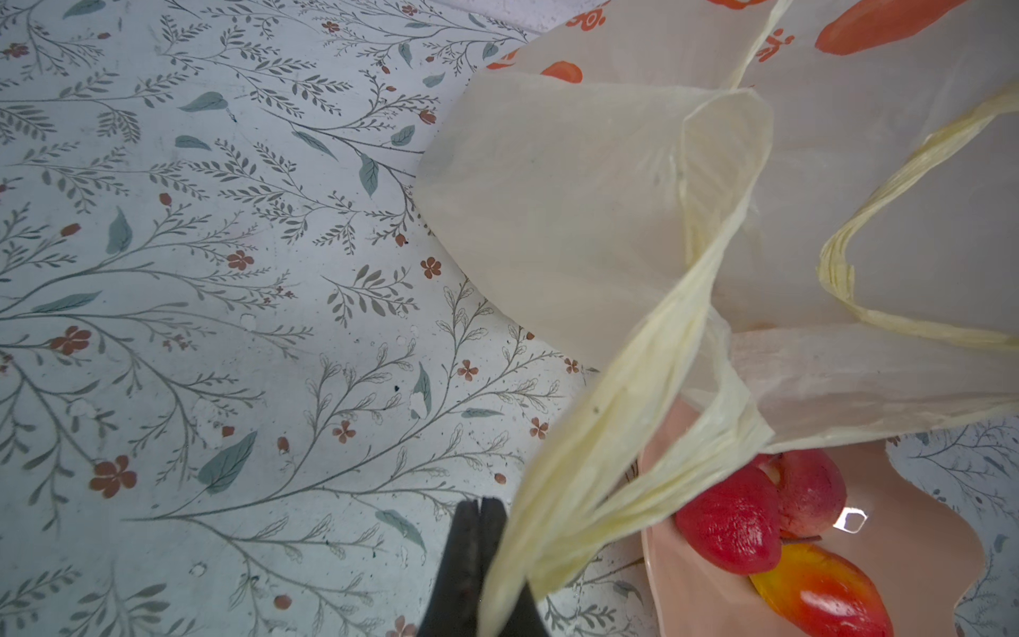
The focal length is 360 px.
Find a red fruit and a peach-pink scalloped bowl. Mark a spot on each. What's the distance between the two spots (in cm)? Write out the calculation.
Red fruit: at (727, 523), depth ≈ 20.7 cm
Peach-pink scalloped bowl: at (893, 551), depth ≈ 24.6 cm
Gap in the image plane ≈ 14.7 cm
Depth gap = 24.6 − 20.7 = 3.9 cm
Straight-line distance = √(gap in the image plane² + depth gap²) = √(14.7² + 3.9²) = 15.2 cm
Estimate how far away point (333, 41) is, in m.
0.334
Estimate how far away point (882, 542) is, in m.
0.250
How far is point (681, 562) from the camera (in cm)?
22.8
